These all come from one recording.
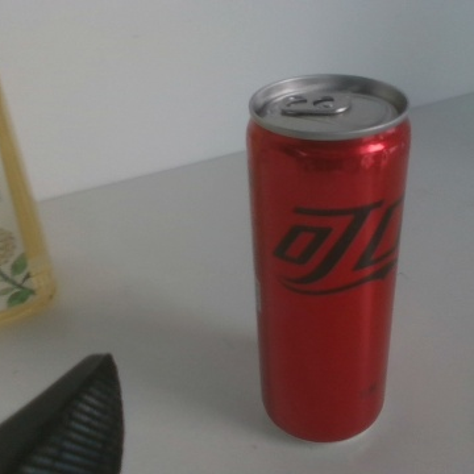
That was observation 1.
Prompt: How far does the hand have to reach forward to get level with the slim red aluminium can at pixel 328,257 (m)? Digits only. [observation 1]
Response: 0.080

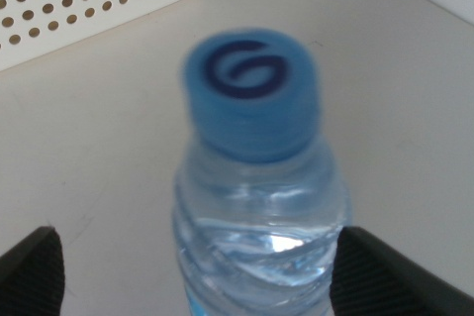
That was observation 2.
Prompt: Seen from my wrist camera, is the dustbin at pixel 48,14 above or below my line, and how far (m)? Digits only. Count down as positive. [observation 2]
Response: -0.040

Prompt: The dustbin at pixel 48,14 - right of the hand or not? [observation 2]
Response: No.

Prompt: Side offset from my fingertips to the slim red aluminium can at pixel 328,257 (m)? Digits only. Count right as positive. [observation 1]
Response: 0.010

